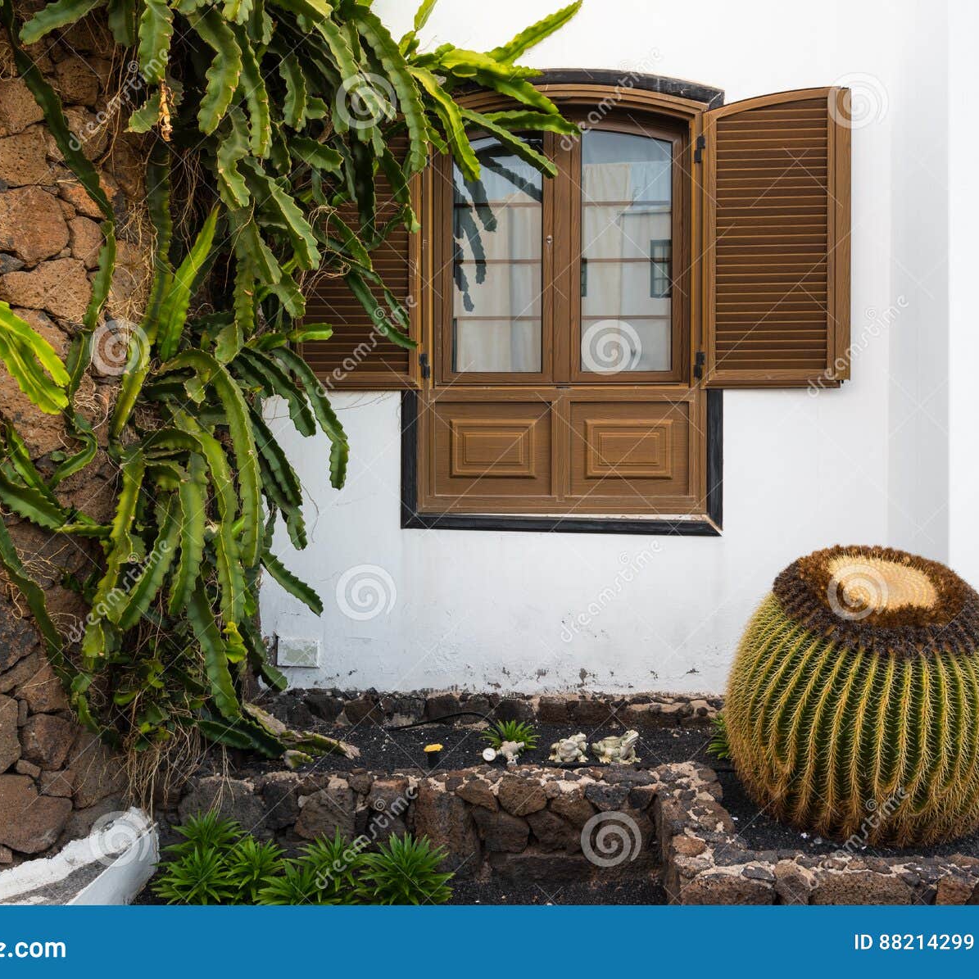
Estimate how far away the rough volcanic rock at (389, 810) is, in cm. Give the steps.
Edge pixels: (387, 779), (374, 842)
True span ≈ 22.5 cm
Span in the image = sqrt((387 - 374)^2 + (842 - 779)^2) = 64 px
Focal length ≈ 980 px
Depth = focal length * true span / span in the image = 980 * 22.5 / 64 = 344.5 cm
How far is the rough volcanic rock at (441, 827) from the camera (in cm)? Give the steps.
Edge pixels: (417, 794), (481, 862)
True span ≈ 32.8 cm
Span in the image = sqrt((481 - 417)^2 + (862 - 794)^2) = 93 px
Depth = focal length * true span / span in the image = 980 * 32.8 / 93 = 345.6 cm
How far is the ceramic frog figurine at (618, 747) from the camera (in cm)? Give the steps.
Edge pixels: (591, 747), (636, 747)
True span ≈ 17.3 cm
Span in the image = 636 - 591 = 45 px
Depth = focal length * true span / span in the image = 980 * 17.3 / 45 = 376.8 cm
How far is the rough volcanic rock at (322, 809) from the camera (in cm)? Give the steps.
Edge pixels: (294, 826), (355, 826)
True span ≈ 21.7 cm
Span in the image = 355 - 294 = 61 px
Depth = focal length * true span / span in the image = 980 * 21.7 / 61 = 348.6 cm
